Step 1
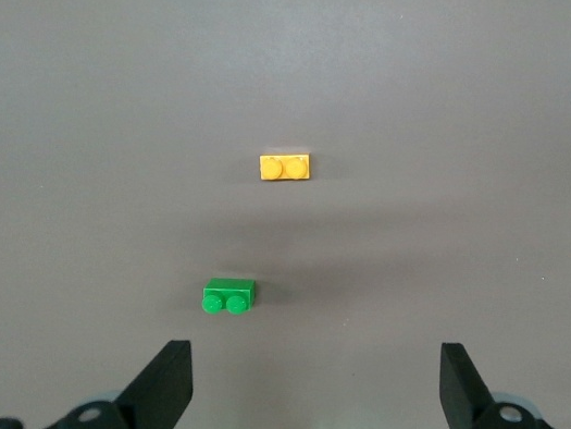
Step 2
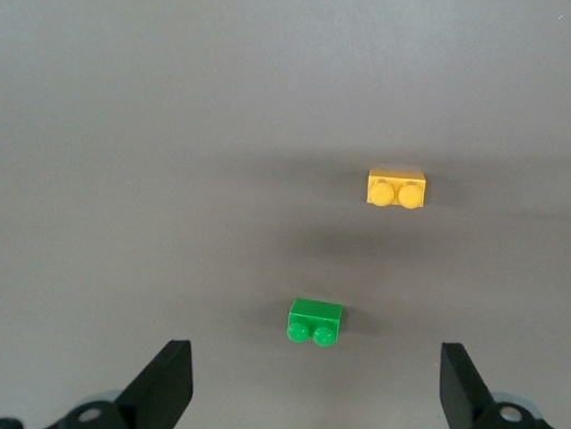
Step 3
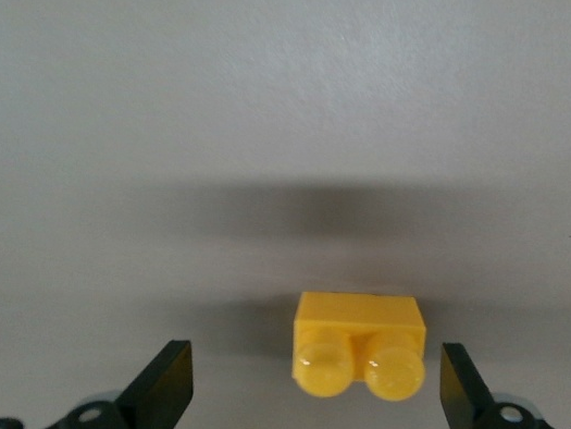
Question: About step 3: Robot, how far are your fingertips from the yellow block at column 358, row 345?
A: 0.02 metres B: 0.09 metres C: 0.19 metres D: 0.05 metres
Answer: D

